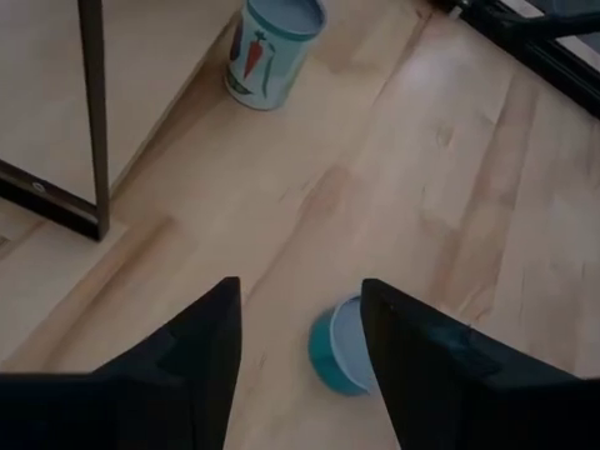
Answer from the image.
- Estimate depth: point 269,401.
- About 25.8 cm
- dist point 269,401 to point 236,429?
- About 2.6 cm
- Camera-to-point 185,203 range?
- About 29.4 cm
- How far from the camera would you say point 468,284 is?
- About 37.1 cm
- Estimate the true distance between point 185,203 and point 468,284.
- About 25.5 cm
